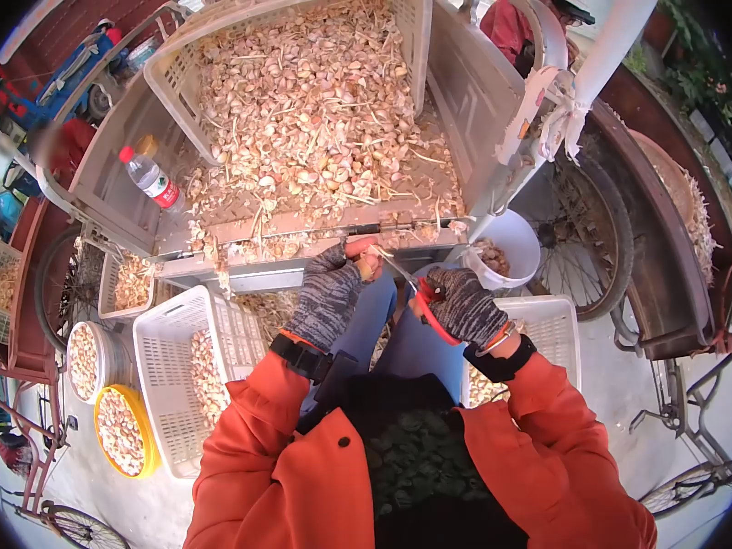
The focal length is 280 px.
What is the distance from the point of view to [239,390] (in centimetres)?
27.1

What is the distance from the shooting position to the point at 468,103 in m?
0.466

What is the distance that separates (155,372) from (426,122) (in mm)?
1085

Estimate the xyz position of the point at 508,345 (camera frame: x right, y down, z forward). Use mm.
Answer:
(169, 83, 297)

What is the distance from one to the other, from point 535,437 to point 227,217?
66.9 centimetres

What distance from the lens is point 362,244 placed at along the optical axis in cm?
34.7

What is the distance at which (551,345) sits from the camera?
2.494ft

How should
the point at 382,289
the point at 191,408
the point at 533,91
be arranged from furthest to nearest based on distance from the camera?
the point at 191,408
the point at 382,289
the point at 533,91

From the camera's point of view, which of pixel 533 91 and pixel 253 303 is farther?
pixel 253 303

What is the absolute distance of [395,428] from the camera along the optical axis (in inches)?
10.40

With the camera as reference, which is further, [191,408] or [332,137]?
[191,408]

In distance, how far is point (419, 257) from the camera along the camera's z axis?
2.304 ft

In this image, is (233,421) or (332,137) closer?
(233,421)

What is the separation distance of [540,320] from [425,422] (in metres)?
0.782

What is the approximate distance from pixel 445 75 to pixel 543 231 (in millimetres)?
535

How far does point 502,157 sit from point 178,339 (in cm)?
111.9

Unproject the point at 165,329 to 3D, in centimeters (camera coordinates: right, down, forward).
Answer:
(-69.9, 18.8, 78.3)

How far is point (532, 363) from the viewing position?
0.933 ft

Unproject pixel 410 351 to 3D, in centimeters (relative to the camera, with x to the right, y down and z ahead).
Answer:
(7.8, 13.4, 47.2)

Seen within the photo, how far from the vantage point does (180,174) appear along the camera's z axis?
602 mm

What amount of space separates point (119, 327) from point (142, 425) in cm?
69.0

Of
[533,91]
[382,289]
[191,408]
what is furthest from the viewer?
[191,408]

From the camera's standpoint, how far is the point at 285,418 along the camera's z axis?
273 millimetres
